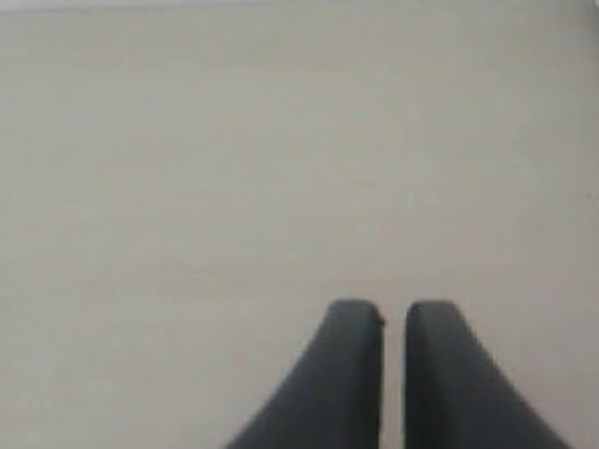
3D distance between the surface at 239,317 and the surface at 155,325 ... 3 cm.
depth to the surface at 239,317 ... 42 cm.
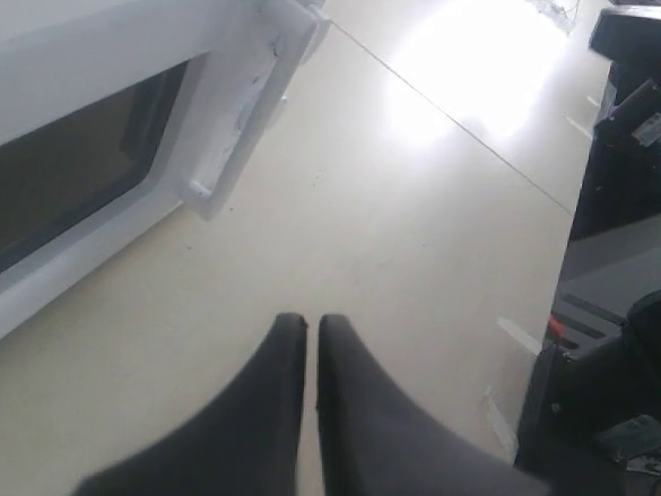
3D distance between the surface at 565,366 and the surface at 471,51 ... 68 cm.
depth to the surface at 510,22 ... 123 cm.
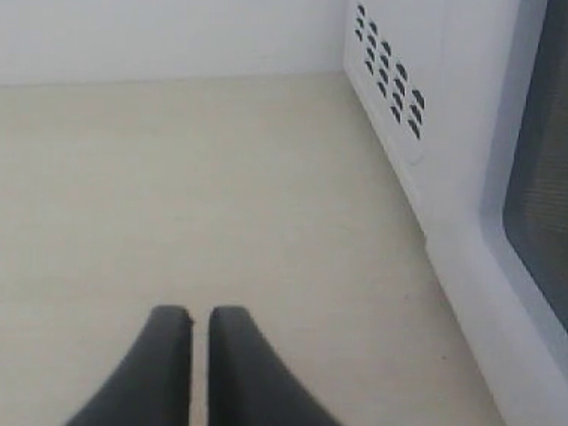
3D distance between the surface at 354,321 and the surface at 225,137 ... 23 cm.
depth to the surface at 312,218 ... 49 cm.
